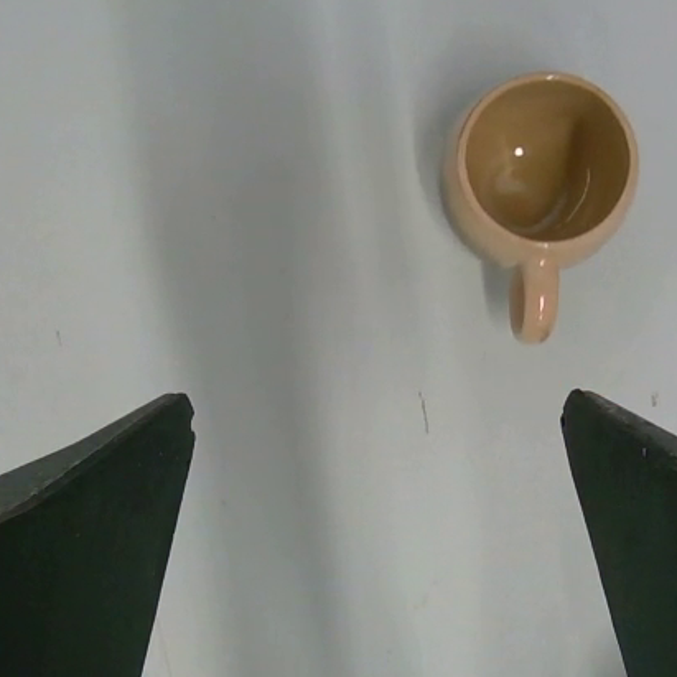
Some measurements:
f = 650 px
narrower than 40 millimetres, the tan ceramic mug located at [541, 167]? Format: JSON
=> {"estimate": false}
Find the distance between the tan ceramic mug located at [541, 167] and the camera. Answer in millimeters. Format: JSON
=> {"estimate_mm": 380}
